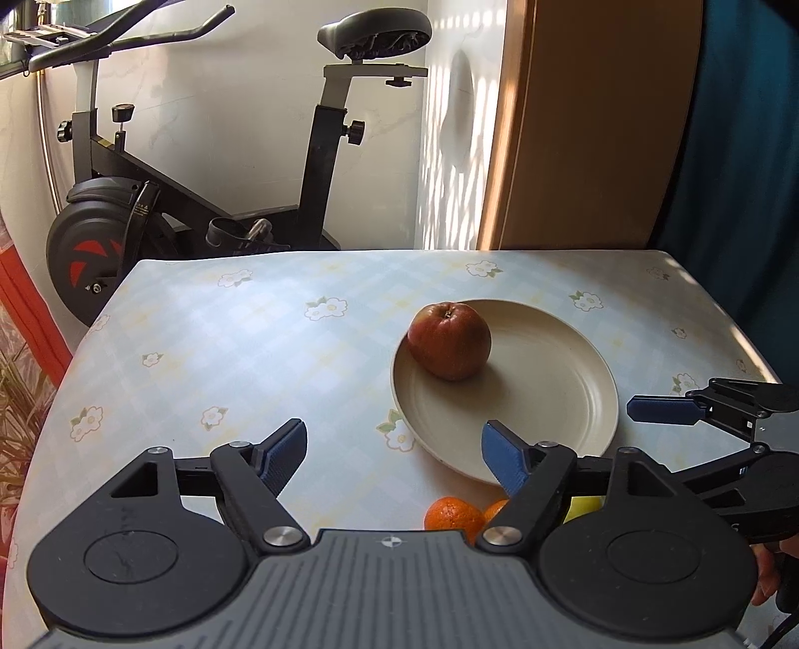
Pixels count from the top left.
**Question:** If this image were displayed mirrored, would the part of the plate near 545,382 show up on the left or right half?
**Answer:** left

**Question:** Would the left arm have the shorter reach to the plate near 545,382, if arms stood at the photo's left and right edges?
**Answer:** no

